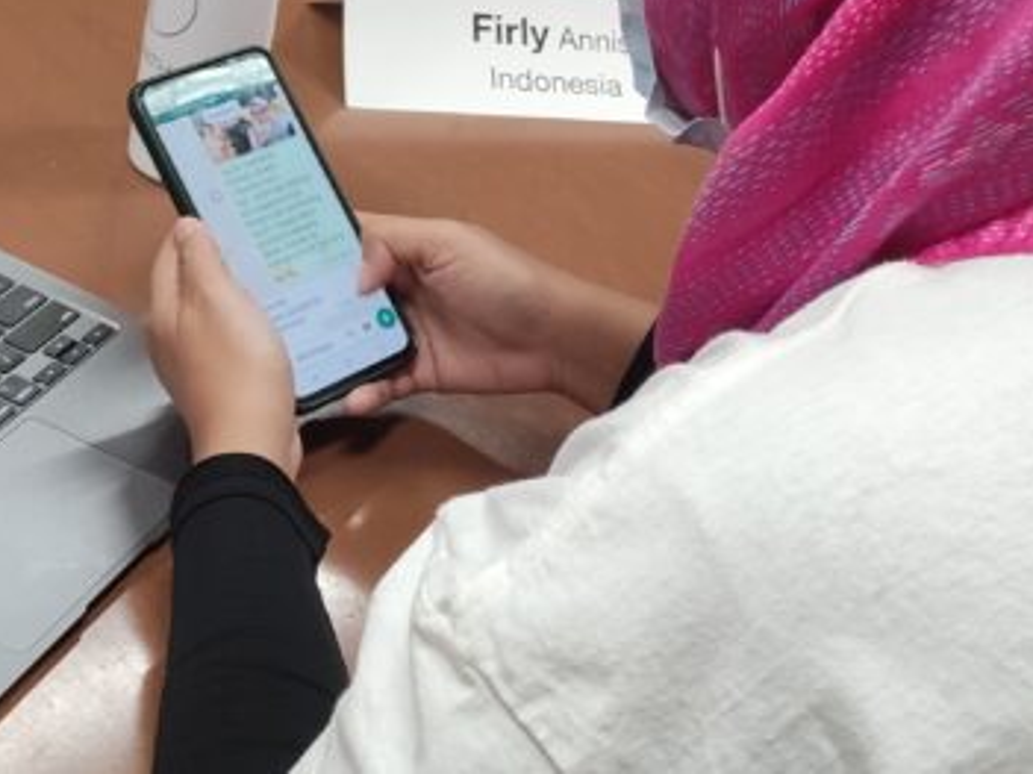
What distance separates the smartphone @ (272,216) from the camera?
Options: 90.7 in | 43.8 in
43.8 in
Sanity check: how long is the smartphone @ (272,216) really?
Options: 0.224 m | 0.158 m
0.158 m
